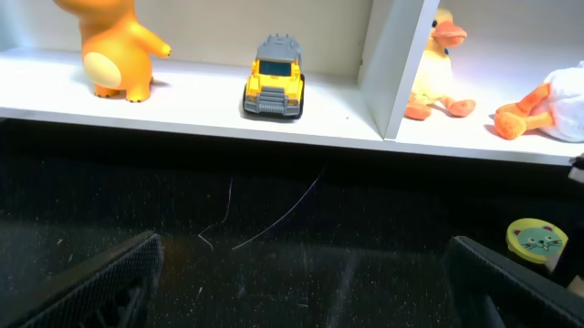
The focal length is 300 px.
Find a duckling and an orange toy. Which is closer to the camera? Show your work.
Duckling: at (434, 78), depth ≈ 33.8 cm
Orange toy: at (119, 41), depth ≈ 28.5 cm
Compare the depths: 28.5 < 33.8
Answer: orange toy
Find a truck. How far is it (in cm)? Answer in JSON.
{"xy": [275, 87], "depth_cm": 29.1}
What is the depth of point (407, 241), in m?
0.31
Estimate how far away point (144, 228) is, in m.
0.30
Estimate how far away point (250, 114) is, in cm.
32.0
